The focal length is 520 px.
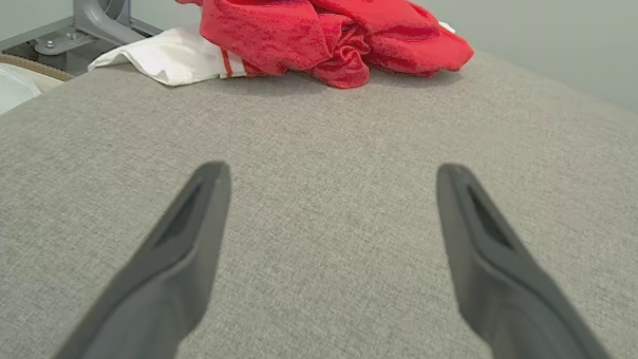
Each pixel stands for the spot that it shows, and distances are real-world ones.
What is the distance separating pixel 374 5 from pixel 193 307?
31.8 cm

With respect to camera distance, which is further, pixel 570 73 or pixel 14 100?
pixel 570 73

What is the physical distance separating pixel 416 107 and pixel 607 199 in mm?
138

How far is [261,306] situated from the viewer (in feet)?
0.74

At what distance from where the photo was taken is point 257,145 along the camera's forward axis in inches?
11.88

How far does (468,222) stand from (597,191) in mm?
290

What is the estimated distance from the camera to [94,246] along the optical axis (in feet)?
0.76

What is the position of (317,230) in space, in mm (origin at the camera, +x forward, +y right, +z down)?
(261, 0, 26)

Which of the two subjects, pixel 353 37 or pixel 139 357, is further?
pixel 353 37

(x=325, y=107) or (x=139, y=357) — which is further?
(x=325, y=107)

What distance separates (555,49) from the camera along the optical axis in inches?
29.45

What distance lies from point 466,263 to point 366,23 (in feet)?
0.96

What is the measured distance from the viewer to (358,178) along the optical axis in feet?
0.96

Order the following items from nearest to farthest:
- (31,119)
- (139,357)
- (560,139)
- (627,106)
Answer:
(139,357) → (31,119) → (560,139) → (627,106)

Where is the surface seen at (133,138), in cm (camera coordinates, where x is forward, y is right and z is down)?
(28.9, -10.4, -2.3)

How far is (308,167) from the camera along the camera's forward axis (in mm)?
295

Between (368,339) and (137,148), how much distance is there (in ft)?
0.52

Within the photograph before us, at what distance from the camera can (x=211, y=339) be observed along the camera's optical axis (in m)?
0.21

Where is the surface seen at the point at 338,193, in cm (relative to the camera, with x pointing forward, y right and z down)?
(28.3, 1.1, 0.7)

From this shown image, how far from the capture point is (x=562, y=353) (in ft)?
0.22

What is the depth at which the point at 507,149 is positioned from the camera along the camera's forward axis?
0.35 metres

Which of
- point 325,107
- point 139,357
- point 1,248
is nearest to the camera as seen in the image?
point 139,357

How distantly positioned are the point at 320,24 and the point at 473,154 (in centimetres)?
13.2
